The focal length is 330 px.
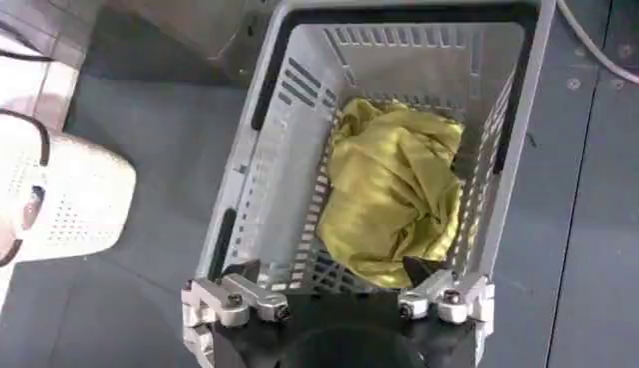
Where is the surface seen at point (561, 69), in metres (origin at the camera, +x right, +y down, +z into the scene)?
(0.348, -0.171, 0.471)

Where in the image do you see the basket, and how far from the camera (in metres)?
(270, 150), 0.430 metres

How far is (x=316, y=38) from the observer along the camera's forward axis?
0.430 m

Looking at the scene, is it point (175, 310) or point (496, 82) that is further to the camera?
point (175, 310)

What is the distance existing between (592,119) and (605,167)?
0.068 metres

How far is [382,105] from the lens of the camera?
21.14 inches

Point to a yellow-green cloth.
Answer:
(394, 195)

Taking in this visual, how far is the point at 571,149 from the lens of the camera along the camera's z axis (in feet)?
1.478

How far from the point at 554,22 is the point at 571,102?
125mm

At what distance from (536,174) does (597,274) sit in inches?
5.72

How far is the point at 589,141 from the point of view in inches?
17.43

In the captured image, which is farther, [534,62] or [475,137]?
[475,137]

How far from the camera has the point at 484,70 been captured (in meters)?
0.387

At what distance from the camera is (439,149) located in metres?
0.456

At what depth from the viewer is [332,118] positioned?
1.761 feet

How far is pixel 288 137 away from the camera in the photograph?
45.6 cm

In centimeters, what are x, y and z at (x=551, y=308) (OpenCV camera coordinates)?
(30.5, 15.8, 43.1)

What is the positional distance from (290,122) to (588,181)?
408mm

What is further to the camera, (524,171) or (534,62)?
(524,171)
